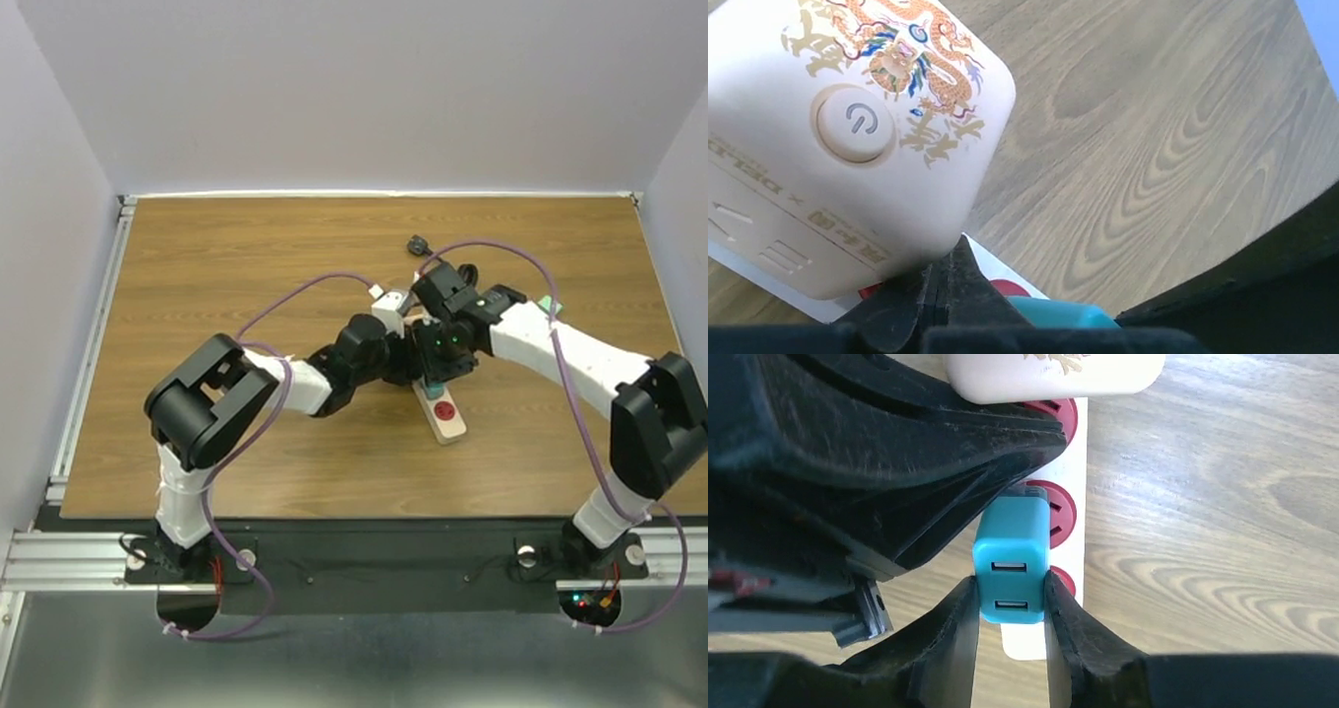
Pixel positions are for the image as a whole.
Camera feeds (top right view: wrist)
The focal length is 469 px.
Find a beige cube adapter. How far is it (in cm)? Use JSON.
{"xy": [828, 101], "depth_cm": 7.6}
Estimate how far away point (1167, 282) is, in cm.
27.0
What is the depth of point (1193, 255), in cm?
28.7
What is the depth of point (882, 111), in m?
0.080
